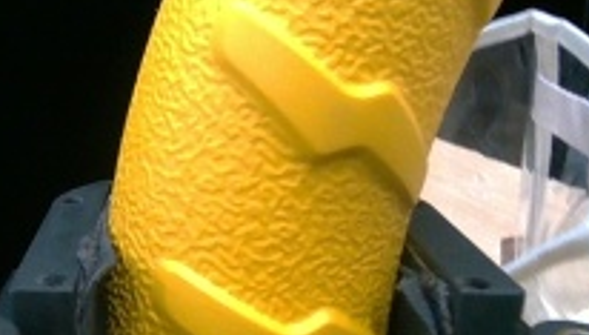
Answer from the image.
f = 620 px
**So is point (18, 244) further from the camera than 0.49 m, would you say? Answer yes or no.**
Yes

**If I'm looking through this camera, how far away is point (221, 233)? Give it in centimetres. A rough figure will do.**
About 7 cm from the camera.

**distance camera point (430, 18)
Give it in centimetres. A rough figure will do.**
It's about 7 cm away.

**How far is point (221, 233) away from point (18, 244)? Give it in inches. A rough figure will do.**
That's roughly 49 in.

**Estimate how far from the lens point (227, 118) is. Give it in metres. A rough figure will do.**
About 0.07 m from the camera.

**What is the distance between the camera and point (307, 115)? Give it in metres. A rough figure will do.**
Maybe 0.07 m.

